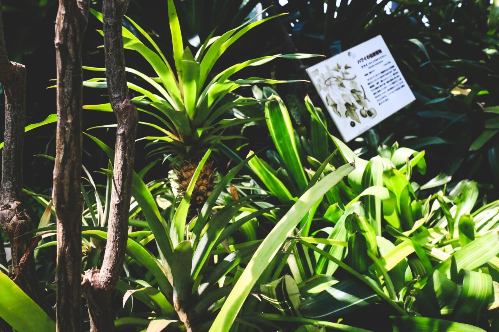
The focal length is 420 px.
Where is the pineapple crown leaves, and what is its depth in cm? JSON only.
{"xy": [187, 81], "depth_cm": 85.6}
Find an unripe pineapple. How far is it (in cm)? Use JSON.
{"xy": [200, 182], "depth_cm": 91.3}
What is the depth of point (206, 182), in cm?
91.8
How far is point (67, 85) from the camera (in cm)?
49.9
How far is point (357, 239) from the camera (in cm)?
82.2
